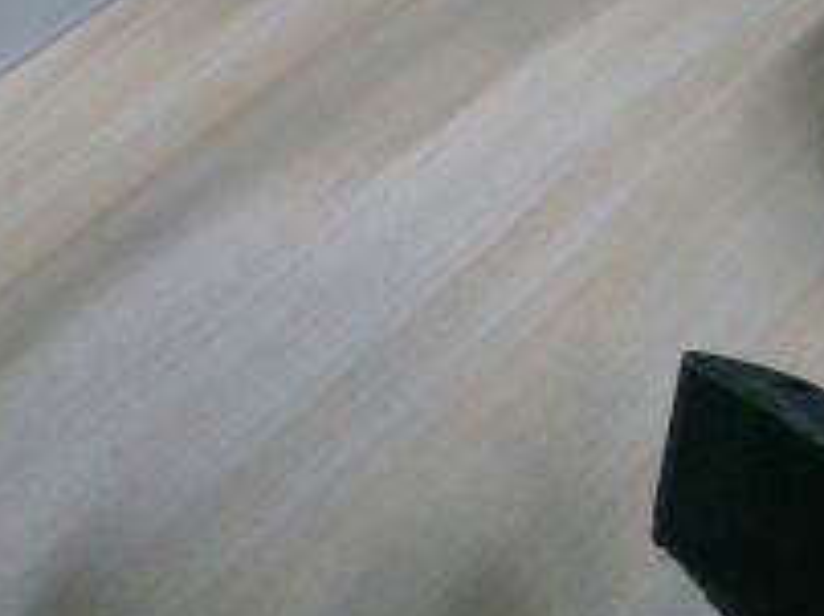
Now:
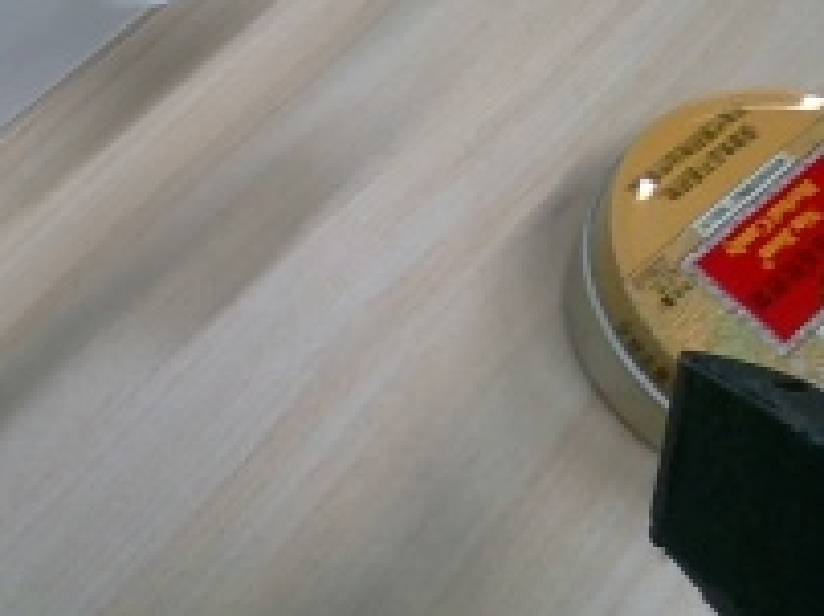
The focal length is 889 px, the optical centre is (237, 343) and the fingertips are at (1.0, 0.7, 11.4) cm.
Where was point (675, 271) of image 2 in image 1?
out of view
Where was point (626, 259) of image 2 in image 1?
out of view
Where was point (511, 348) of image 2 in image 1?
[773, 169]
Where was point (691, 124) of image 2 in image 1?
out of view
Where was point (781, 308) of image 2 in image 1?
out of view
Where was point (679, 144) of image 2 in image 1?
out of view
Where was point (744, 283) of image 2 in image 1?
out of view
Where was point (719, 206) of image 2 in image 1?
out of view
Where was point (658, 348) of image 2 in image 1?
out of view
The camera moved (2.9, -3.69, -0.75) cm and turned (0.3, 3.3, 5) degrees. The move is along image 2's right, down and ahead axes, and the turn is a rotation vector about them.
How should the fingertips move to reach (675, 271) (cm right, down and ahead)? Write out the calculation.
Match in image 1: out of view, so can't triangulate
Depth by eye ≈ 14.1 cm
Right of the camera = (x − centre x) × depth ÷ focal length = (675 − 237) × 14.1 ÷ 889 = 6.9 cm
Down from the camera = (y − centre y) × depth ÷ focal length = (271 − 343) × 14.1 ÷ 889 = -1.1 cm
Offset = (right, down, depth) − fingertips = (6.9, -1.1, 14.1) − (1.0, 0.7, 11.4) = (5.9, -1.8, 2.7) cm
Is that point where the fingertips would close? no
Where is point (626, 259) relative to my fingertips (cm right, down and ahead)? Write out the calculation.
Match in image 1: out of view, so can't triangulate
Depth by eye ≈ 14.2 cm
Right of the camera = (x − centre x) × depth ÷ focal length = (626 − 237) × 14.2 ÷ 889 = 6.2 cm
Down from the camera = (y − centre y) × depth ÷ focal length = (259 − 343) × 14.2 ÷ 889 = -1.3 cm
Offset = (right, down, depth) − fingertips = (6.2, -1.3, 14.2) − (1.0, 0.7, 11.4) = (5.2, -2.0, 2.8) cm
Is that point where the fingertips would close? no
